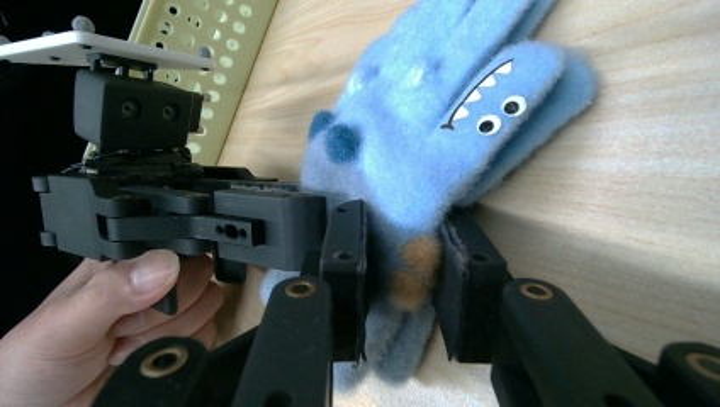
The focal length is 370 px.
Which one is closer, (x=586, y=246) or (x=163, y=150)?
(x=586, y=246)

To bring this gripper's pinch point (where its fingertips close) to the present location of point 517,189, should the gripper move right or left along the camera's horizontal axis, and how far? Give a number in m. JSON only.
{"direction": "right", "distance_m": 0.034}

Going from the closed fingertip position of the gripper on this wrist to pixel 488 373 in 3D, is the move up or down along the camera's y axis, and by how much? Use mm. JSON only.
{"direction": "down", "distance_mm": 31}

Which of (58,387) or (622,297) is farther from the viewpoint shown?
(58,387)

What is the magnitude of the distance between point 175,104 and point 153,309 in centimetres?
9.9

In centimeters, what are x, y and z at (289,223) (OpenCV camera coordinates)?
(-2.1, 0.6, 11.3)

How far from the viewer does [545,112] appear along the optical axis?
0.097 meters

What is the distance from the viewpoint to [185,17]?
27.5cm

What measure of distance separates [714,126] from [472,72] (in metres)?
0.057

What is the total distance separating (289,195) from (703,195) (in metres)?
0.099

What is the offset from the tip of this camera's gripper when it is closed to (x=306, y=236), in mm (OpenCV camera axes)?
(-25, 4, 4)

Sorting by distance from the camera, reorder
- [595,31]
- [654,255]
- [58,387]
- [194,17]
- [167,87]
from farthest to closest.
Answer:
[194,17] > [167,87] > [58,387] > [595,31] > [654,255]

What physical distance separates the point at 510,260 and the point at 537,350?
46mm

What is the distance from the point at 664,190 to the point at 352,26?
0.552ft

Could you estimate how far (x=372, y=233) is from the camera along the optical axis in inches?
4.20

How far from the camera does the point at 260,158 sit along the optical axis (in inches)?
9.65

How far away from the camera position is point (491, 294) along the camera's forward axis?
0.228ft

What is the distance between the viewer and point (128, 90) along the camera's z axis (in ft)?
0.533

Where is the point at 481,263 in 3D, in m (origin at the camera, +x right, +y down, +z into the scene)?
(0.023, 0.011, 0.069)

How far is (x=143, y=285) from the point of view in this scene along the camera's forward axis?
134 millimetres

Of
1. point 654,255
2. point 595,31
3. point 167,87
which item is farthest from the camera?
point 167,87

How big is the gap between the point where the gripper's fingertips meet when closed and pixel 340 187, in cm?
2.5

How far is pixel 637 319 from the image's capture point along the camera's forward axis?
0.236ft

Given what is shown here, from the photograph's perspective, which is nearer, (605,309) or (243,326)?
(605,309)

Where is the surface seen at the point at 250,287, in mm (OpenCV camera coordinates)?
(-60, 47, 204)

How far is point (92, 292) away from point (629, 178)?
0.173m

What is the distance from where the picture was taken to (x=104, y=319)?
5.54 inches
